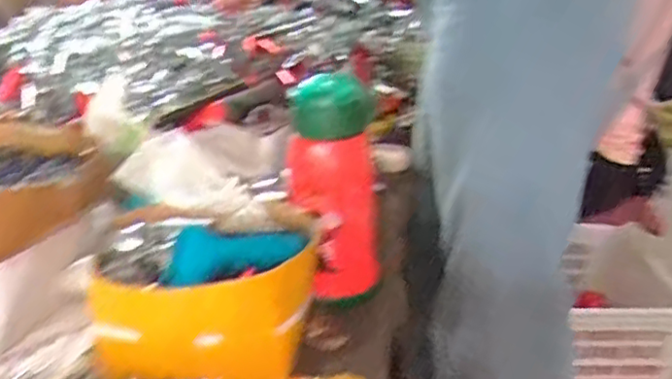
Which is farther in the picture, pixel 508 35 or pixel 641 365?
pixel 641 365

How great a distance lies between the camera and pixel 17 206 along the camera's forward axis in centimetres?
49.4

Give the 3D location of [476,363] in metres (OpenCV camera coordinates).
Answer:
(0.251, 0.312, 1.167)

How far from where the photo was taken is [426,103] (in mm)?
902

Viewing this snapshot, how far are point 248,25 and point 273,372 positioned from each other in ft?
4.374

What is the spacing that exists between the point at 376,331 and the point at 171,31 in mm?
827

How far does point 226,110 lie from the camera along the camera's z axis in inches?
30.48

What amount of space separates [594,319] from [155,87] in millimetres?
868

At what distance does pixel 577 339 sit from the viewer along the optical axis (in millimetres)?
1170

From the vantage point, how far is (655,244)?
1483 millimetres

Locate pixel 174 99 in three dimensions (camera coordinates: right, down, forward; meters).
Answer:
(-0.279, -0.155, 1.128)

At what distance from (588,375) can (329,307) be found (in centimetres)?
77.6

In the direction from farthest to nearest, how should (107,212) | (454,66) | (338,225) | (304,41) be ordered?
(304,41) > (454,66) > (107,212) > (338,225)

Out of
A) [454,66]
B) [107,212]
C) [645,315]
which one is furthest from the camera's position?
[645,315]

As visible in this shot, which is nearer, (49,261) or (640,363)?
(49,261)

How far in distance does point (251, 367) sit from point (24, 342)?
0.203m

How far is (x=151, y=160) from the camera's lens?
0.583 metres

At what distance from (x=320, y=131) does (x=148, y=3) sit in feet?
3.581

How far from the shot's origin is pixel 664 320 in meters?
1.164

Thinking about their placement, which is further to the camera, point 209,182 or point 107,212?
point 107,212

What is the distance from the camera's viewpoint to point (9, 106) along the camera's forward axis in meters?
1.112

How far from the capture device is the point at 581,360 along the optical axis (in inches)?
46.88

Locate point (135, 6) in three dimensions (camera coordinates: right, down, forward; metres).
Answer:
(-0.460, -0.420, 1.498)
